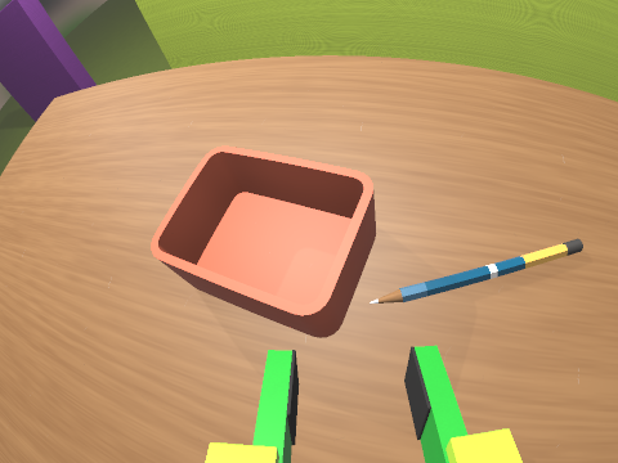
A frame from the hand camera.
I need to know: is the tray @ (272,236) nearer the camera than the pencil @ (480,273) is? no
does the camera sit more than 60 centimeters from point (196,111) no
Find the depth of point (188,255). 20.6 centimeters
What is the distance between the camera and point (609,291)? 15.2 centimeters
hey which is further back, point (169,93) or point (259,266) point (169,93)
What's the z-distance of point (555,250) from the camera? 16.7 centimeters
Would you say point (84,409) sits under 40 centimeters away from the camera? yes
